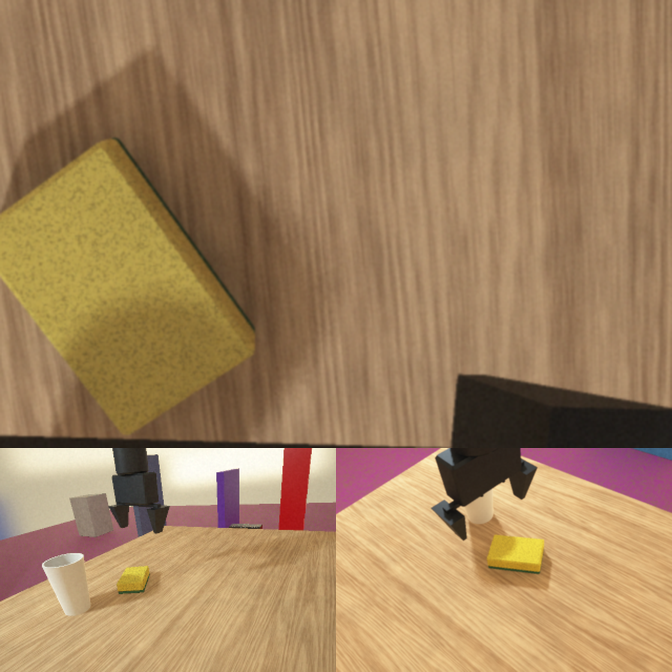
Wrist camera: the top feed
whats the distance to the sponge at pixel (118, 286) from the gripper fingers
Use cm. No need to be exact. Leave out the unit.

12

